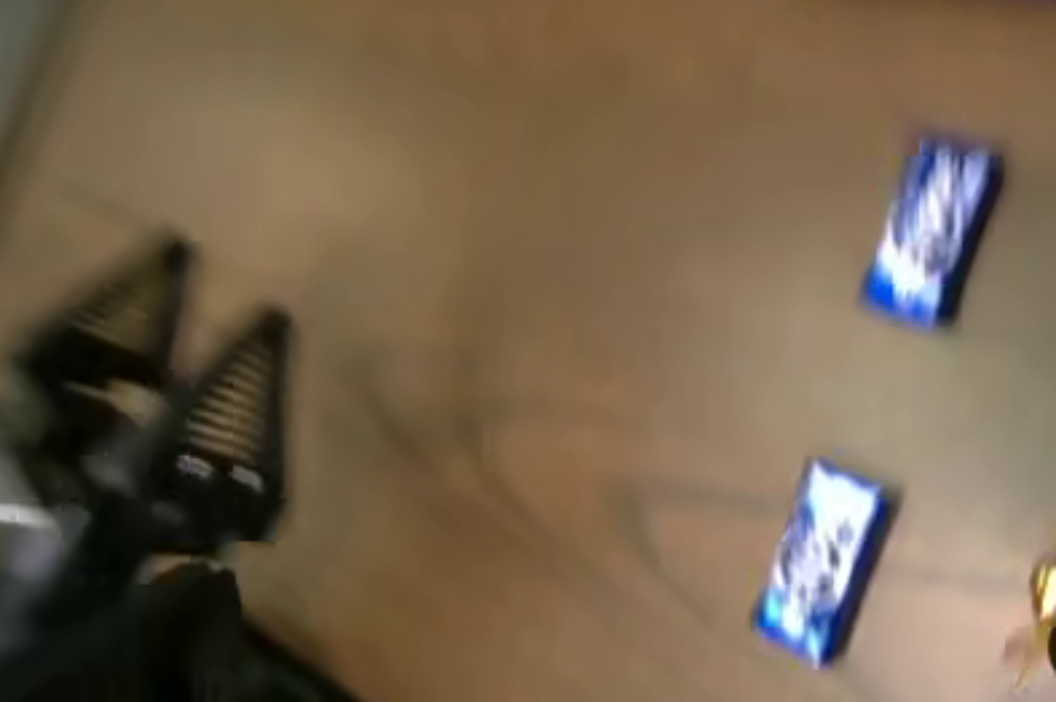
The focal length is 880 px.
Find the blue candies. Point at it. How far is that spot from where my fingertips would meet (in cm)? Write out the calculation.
Where the fingertips would meet: pixel (659, 573), depth ≈ 9.9 cm
Blue candies: pixel (824, 558), depth ≈ 36.6 cm
Ahead = object depth - fingertip depth = 36.6 - 9.9 = 26.7 cm
Right of the fingertips ≈ 6.9 cm
Down from the fingertips ≈ 7.6 cm
Distance = sqrt(ahead^2 + right^2 + down^2) = sqrt(26.7^2 + 6.9^2 + 7.6^2) = 28.6 cm
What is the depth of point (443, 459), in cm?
50.1
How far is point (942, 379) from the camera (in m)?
0.379
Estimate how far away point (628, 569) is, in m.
0.433
